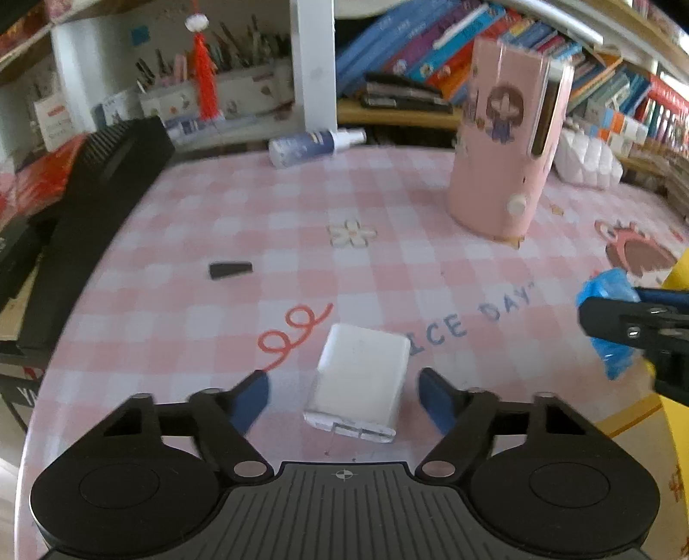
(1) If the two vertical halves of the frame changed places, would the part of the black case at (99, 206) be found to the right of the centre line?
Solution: Yes.
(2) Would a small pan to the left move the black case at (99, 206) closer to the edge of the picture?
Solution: No.
